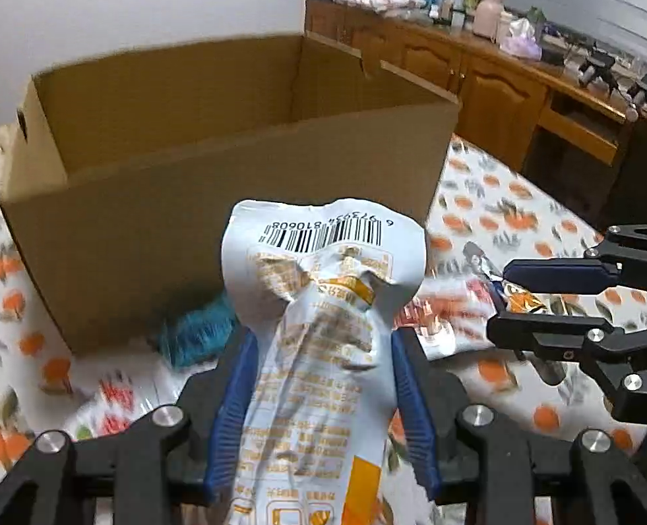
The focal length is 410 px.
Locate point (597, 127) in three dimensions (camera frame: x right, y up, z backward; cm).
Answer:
(92.8, 44.0, -108.7)

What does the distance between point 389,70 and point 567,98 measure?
1.22m

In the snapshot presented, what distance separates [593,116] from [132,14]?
81.05 inches

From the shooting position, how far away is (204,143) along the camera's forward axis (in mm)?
421

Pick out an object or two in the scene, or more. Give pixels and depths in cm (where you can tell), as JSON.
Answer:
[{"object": "wooden cabinet", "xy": [494, 86], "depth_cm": 130.9}, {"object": "open cardboard box", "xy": [231, 139]}]

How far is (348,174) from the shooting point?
253 millimetres

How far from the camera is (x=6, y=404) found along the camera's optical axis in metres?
0.18

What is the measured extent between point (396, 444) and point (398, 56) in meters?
1.80

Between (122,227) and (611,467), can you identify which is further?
(122,227)

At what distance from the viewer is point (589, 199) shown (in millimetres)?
1436

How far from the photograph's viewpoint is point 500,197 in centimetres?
41.5

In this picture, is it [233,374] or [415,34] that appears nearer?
[233,374]

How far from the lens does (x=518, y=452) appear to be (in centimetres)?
6.6

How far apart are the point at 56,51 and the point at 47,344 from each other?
76.32 inches

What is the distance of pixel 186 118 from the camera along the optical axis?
1.290 feet

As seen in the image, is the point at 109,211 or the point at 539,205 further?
the point at 539,205

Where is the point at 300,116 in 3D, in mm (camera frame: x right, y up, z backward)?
(-27, 171, -452)

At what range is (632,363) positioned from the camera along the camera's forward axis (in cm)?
11.5
